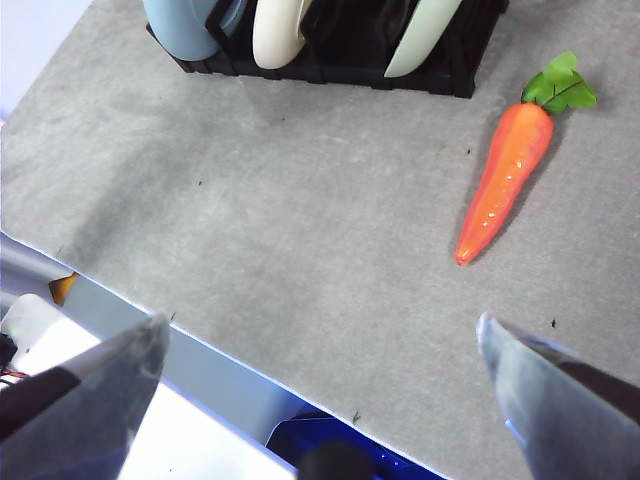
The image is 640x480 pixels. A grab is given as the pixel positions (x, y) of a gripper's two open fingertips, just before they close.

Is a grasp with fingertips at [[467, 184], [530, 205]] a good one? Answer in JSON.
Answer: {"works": true}

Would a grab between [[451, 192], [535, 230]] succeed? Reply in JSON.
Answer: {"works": true}

